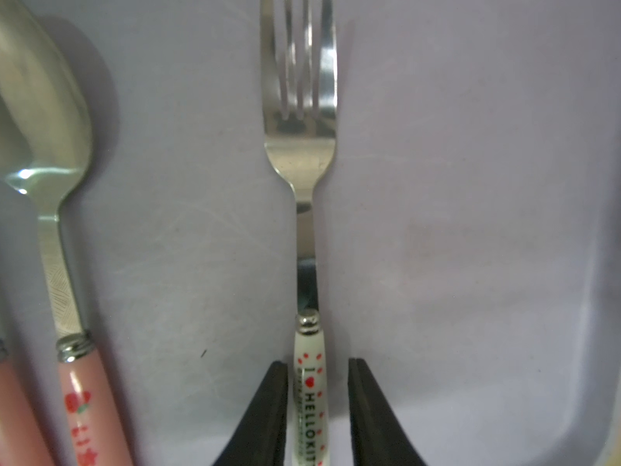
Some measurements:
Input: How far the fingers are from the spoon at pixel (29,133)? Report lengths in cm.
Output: 11.5 centimetres
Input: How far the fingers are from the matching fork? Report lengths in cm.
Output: 8.9 centimetres
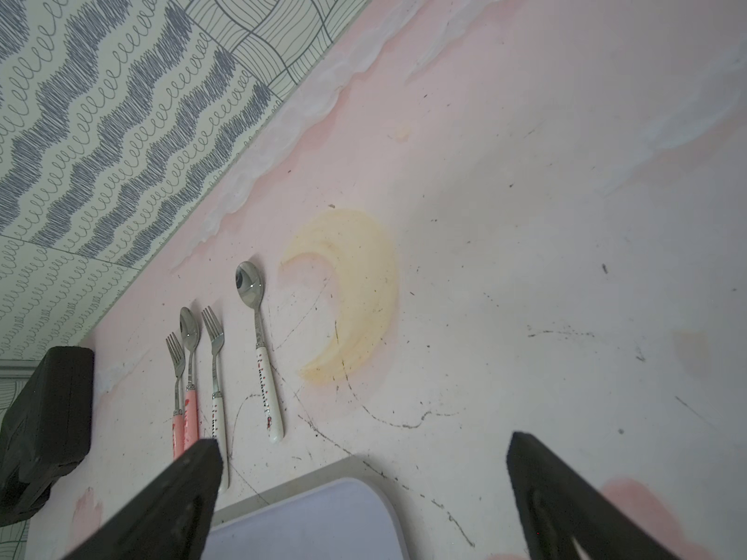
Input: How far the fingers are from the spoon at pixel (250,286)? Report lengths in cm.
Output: 27.3 centimetres
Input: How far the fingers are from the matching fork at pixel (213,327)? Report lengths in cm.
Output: 33.5 centimetres
